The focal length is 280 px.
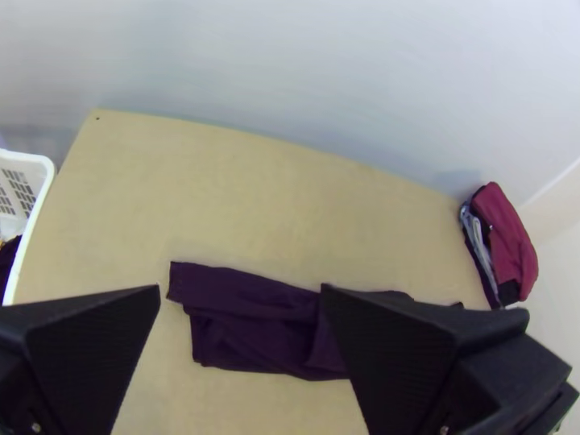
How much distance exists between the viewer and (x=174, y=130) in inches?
18.59

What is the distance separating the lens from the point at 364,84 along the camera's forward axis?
492mm

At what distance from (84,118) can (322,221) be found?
0.59 meters

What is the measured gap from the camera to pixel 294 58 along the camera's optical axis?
17.35 inches

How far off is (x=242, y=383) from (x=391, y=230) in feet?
1.32

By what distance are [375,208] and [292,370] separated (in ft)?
1.19

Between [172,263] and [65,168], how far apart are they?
271 mm

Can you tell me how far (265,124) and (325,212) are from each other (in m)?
0.23

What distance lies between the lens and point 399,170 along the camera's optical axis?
71.7cm

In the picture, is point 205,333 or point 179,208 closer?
point 205,333

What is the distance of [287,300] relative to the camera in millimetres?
368

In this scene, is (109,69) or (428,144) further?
(428,144)

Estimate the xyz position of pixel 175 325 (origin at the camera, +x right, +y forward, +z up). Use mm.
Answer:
(-148, 327, -145)

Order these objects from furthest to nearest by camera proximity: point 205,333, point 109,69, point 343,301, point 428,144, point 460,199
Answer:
point 460,199, point 428,144, point 109,69, point 205,333, point 343,301

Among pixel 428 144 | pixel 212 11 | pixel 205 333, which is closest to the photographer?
pixel 205 333

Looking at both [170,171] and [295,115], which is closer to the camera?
[170,171]

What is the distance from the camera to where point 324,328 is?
1.206ft

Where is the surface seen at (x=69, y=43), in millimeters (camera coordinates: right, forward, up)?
(-394, 321, 341)

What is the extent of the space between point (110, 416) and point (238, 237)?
369mm

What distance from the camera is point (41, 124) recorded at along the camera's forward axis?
473mm

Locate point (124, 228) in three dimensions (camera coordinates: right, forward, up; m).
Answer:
(-0.242, 0.358, -0.016)

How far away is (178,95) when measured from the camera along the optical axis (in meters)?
0.49

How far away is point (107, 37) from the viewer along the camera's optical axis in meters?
0.34
